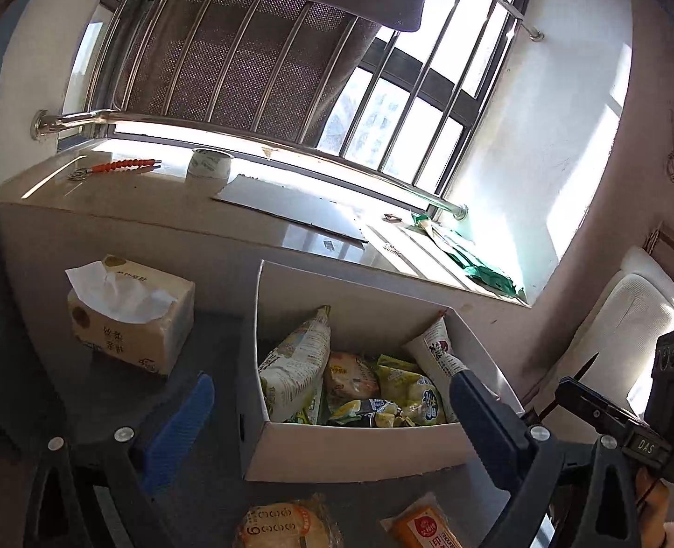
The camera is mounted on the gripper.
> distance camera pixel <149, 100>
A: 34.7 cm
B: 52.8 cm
B: 52.8 cm
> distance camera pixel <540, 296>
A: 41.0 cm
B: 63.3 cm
B: 63.3 cm
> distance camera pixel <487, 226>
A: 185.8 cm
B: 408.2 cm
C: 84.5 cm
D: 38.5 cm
C: 84.5 cm
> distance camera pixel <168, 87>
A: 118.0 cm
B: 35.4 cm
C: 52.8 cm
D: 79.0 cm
C: 52.8 cm
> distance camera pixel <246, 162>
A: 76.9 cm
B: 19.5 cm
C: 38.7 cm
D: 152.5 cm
A: 76.9 cm
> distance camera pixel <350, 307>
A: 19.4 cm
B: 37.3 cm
B: 37.3 cm
